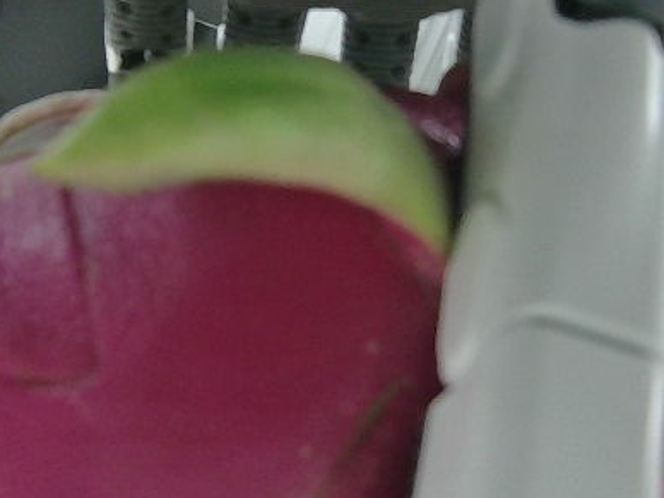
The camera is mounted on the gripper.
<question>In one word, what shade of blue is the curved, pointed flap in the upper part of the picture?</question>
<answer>Green</answer>
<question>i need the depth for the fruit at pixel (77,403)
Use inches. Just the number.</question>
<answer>3.2</answer>
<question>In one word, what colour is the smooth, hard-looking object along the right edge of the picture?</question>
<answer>White</answer>
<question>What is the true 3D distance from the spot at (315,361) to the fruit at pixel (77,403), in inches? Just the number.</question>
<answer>1.0</answer>
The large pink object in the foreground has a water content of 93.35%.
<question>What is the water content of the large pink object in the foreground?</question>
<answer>93.35%</answer>
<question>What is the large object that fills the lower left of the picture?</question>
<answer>It is a dragon fruit.</answer>
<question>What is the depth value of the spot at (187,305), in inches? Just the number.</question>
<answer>3.1</answer>
